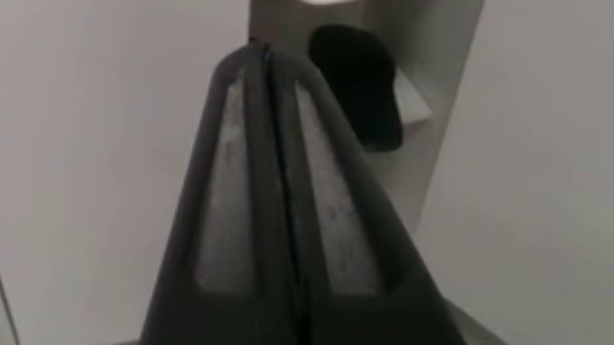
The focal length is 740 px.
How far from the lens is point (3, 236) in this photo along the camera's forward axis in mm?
608

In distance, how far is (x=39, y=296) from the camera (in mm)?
685

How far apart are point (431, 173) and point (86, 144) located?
0.40 meters

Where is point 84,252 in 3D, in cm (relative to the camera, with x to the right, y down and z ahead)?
(-20.6, 7.3, 66.5)

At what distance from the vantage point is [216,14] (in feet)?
1.75

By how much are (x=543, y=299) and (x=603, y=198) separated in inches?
5.89

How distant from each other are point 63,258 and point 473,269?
0.43 meters

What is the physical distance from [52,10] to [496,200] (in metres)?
0.47

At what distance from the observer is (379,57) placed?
0.82 meters

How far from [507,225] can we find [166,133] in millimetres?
357

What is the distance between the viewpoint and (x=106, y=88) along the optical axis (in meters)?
0.54

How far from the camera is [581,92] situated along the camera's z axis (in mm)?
632

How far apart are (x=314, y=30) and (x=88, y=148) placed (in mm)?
391

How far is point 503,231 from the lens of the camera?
769 millimetres

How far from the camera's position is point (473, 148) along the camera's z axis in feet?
2.43

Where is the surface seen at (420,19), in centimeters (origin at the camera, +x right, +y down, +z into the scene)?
(11.7, -16.4, 79.0)

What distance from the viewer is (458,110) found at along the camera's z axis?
0.72 m

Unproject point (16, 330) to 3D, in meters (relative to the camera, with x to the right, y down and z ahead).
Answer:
(-0.285, 0.155, 0.704)
